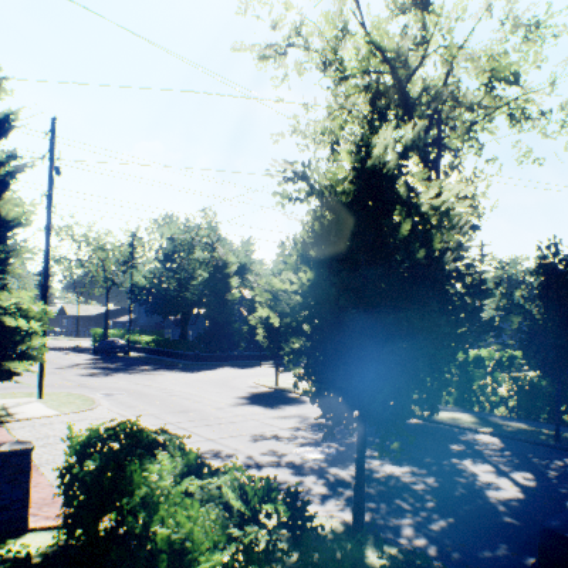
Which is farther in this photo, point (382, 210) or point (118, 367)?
point (118, 367)

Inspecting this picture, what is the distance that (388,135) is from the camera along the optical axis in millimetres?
6478

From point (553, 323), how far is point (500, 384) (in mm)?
5691

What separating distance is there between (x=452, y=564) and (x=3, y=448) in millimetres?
6848

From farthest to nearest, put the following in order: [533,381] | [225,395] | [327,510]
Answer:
[225,395]
[533,381]
[327,510]

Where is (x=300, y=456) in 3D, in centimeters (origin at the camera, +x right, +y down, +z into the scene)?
(46, 456, 1163)

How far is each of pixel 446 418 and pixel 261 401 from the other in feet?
26.8

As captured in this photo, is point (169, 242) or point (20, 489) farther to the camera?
point (169, 242)

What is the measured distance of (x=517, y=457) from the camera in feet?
38.5

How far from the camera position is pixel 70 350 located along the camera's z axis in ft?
174

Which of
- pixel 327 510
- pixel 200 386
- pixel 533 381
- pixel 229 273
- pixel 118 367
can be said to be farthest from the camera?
pixel 229 273

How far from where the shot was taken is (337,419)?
6.59m

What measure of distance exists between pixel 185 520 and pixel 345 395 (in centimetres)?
335

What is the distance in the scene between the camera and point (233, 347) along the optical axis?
139 ft

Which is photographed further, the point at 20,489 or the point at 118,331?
the point at 118,331

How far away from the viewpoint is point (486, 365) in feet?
124

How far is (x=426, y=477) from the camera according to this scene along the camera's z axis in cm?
1000

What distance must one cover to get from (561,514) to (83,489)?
19.6 feet

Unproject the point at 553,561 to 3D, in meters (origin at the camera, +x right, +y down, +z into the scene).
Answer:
(2.93, 3.03, 4.50)

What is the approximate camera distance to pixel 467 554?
6.50 meters

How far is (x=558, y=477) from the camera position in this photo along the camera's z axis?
10.0 m

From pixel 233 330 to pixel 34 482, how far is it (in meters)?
32.3

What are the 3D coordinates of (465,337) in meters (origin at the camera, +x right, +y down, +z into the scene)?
(2.44, 0.73, 5.88)
